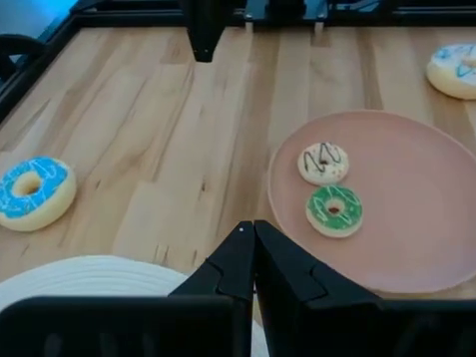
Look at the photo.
Input: To slide the blue donut near (9, 203) toward the centre of the photo, which side of it should you push on, left or right?
Output: left
Input: If the image were mistakenly rotated 180 degrees, which side of centre would the small blue-iced donut near (34, 192) land on, left or right?
Output: right
